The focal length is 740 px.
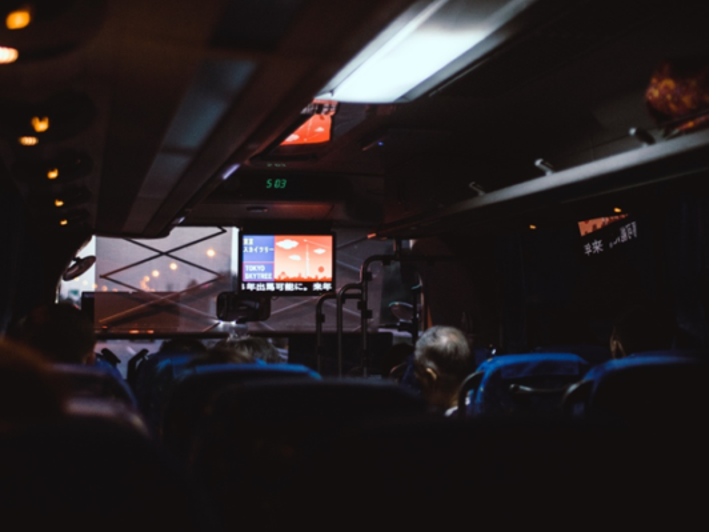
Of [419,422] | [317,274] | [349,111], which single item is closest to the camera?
[419,422]

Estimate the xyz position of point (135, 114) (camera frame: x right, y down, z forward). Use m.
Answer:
(-1.20, -0.84, 3.95)

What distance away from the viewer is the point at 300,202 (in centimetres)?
931

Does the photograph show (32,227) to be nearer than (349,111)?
No

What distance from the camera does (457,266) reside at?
852 centimetres

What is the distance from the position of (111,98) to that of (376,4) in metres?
1.77

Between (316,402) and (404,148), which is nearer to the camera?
(316,402)

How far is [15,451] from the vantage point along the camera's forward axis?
1017 mm

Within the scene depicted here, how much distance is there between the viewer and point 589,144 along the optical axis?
20.7 ft

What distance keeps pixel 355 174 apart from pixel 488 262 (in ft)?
7.96

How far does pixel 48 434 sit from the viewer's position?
1035 millimetres

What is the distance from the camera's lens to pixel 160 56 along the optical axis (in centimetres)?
305

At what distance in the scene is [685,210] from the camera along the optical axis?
5275 mm

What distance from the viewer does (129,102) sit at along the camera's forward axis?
3719mm

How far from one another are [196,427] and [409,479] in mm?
996

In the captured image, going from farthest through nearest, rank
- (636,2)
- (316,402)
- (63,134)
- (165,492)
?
(63,134) → (636,2) → (316,402) → (165,492)

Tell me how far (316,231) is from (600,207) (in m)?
5.26

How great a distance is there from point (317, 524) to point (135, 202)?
20.2 ft

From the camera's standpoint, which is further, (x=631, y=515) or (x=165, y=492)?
(x=631, y=515)

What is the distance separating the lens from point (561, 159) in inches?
271

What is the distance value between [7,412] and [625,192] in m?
4.03

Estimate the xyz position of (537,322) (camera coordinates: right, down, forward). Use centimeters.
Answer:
(178, 55, 744)

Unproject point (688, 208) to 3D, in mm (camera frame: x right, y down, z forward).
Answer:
(2251, -388, 5269)
